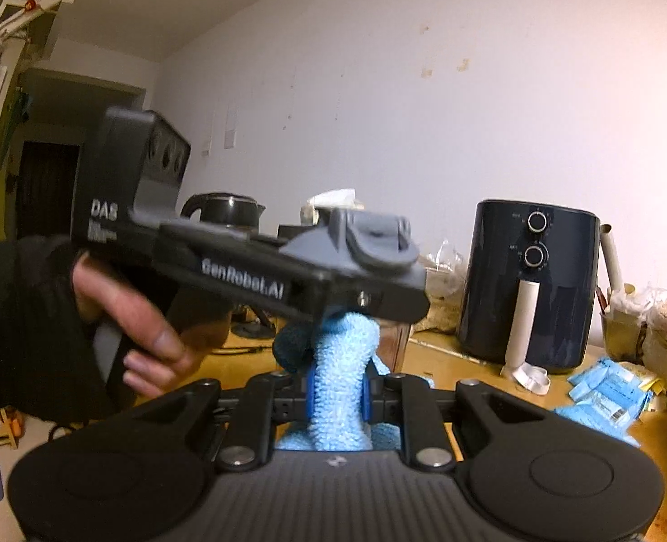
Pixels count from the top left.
How much distance separates the camera from pixel (412, 113), in centimetres?
Answer: 105.1cm.
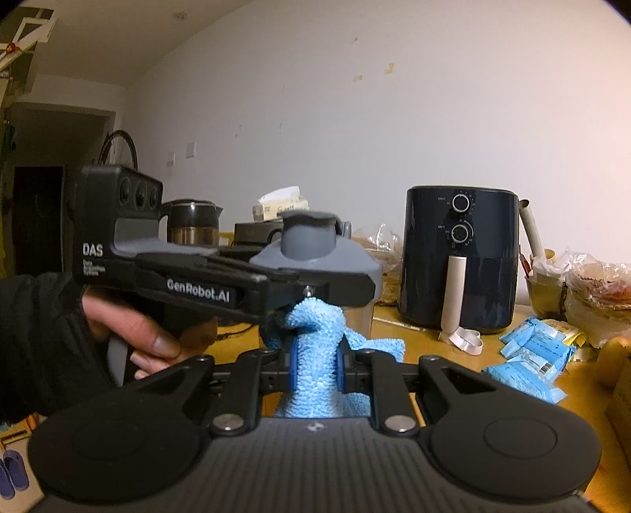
How much distance separates the camera from the fluffy blue microfibre cloth at (313, 336), in centimetres?
Answer: 11.5cm.
